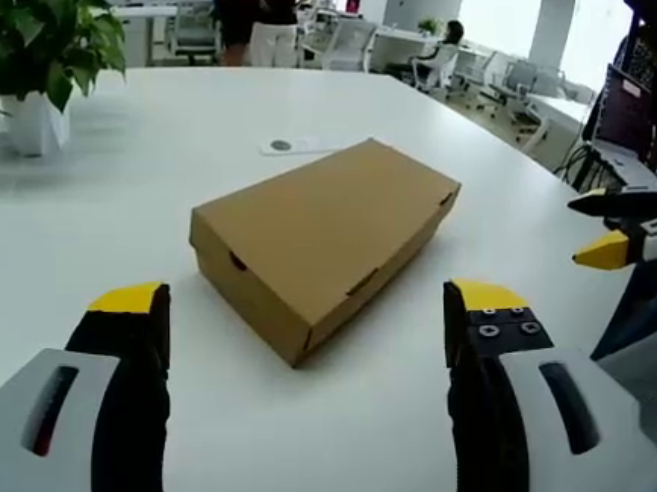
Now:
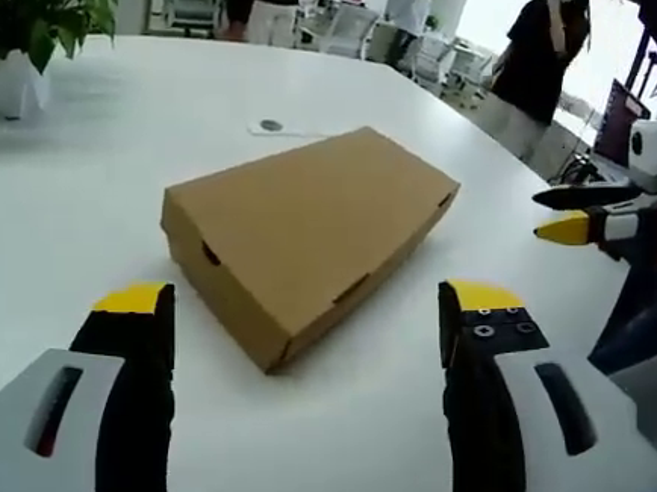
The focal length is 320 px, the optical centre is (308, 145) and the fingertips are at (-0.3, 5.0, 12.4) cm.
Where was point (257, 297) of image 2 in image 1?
[280, 294]
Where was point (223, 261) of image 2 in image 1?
[249, 266]
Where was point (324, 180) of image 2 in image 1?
[333, 191]
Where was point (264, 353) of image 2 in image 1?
[290, 349]
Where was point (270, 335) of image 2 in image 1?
[293, 327]
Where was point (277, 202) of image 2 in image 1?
[292, 213]
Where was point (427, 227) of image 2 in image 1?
[433, 225]
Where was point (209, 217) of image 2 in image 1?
[234, 230]
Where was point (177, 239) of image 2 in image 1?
[205, 253]
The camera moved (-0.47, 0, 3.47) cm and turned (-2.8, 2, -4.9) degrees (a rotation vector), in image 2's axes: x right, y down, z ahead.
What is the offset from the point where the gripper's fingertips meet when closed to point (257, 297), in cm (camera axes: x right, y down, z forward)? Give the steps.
Same point in image 1: (280, 294)
Lens distortion: noticeable, but triangulation still works here
Without the rotation = (280, 294) rotated by (2.8, -2, 4.9) degrees = (258, 273)
Shift in y = 273 - 297 = -24 px
Pixels from centre = 273 - 145 = 128 px
Depth = (focal length · move down - pixels from centre · move ahead) / shift = (320 · 0 - 128 · 3.47) / (-24) = (0 - 444.16) / (-24) = -444.16 / (-24) = 18.5 cm
Right of the camera ≈ -3.2 cm
Down from the camera ≈ 9.6 cm
Offset = (right, down, depth) - fingertips = (-3.2, 9.6, 18.5) - (-0.3, 5.0, 12.4) = (-2.9, 4.6, 6.1) cm
Is that point where the fingertips would close? no
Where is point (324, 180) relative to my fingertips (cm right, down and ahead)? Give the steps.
Same point in image 1: (333, 191)
Lens distortion: small
Without the rotation = (333, 191) rotated by (2.8, -2, 4.9) degrees = (318, 177)
Shift in x = 318 - 324 = -6 px, too small to triangulate
Depth by eye ≈ 30.8 cm
Right of the camera = (x - centre x) · depth / focal length = (324 - 308) · 30.8 / 320 = 1.5 cm
Down from the camera = (y - centre y) · depth / focal length = (180 - 145) · 30.8 / 320 = 3.4 cm
Offset = (right, down, depth) - fingertips = (1.5, 3.4, 30.8) - (-0.3, 5.0, 12.4) = (1.8, -1.6, 18.4) cm
Is that point where the fingertips would close? no
